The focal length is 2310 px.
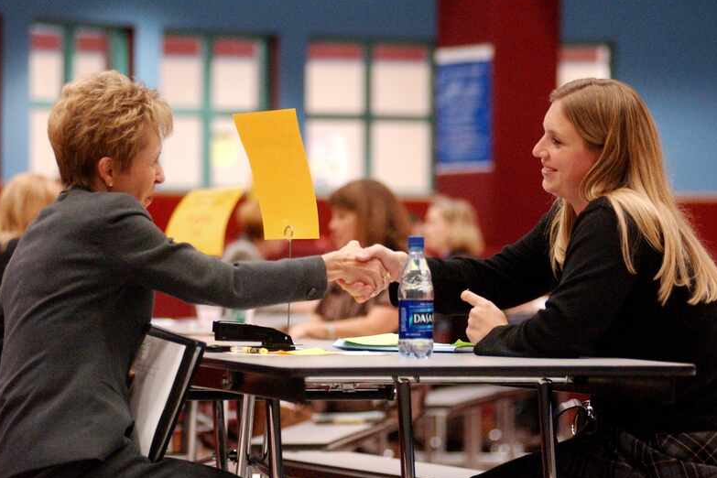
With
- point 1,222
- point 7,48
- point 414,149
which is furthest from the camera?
point 414,149

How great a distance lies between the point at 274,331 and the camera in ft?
14.6

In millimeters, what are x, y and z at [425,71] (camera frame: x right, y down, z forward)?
(733, -1831, 25334)

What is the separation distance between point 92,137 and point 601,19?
68.3 ft

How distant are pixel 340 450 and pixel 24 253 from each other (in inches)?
112

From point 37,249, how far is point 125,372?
0.26 metres

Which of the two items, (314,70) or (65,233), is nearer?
(65,233)

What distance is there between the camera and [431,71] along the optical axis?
25.0 meters

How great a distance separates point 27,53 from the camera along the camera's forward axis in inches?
839

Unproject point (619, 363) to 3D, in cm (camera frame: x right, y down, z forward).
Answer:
(42, 20, 376)

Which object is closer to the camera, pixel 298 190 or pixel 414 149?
pixel 298 190

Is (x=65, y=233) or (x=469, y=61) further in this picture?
(x=469, y=61)

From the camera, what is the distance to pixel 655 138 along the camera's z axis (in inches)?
178

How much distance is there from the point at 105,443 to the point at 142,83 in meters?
0.87

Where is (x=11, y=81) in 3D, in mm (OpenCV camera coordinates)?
(-3193, -1453, 21262)

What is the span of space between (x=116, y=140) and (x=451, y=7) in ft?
45.2

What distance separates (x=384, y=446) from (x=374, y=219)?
40.8 inches

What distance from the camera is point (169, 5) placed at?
2275 centimetres

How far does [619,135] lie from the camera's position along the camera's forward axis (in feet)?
14.8

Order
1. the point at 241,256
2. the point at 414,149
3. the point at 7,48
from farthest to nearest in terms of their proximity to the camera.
1. the point at 414,149
2. the point at 7,48
3. the point at 241,256

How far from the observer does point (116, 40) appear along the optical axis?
893 inches

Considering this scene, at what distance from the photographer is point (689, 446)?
4.09 m

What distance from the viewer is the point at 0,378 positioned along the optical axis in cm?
390
